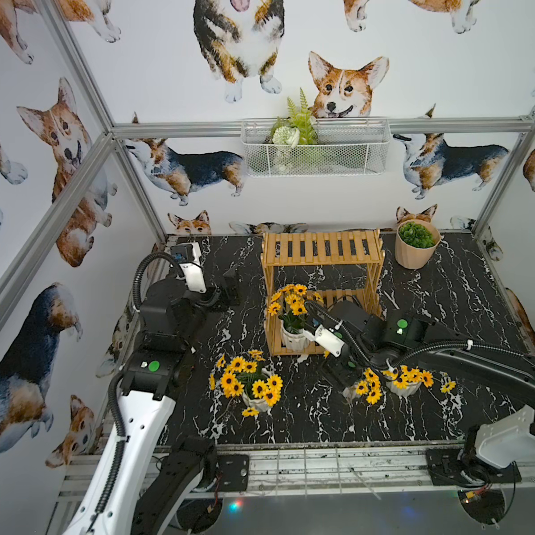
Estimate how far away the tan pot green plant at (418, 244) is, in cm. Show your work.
Actual size ≈ 16.7 cm
Opposite edges: (418, 219), (418, 269)
Size in the image = 269 - 219 = 50 px
Focal length ≈ 330 px
Distance from the camera = focal length · actual size / size in the image = 330 · 16.7 / 50 = 110.2 cm
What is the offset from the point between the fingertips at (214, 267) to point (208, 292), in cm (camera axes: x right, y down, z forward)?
1.6, 4.4, -9.5
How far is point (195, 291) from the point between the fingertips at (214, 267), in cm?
10.7
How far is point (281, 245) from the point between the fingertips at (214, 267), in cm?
19.0
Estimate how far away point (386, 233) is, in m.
1.260
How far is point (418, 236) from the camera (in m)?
1.067
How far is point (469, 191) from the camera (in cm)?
114.6
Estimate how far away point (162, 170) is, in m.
1.062
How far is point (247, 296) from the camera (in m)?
1.070
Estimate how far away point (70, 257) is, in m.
0.777
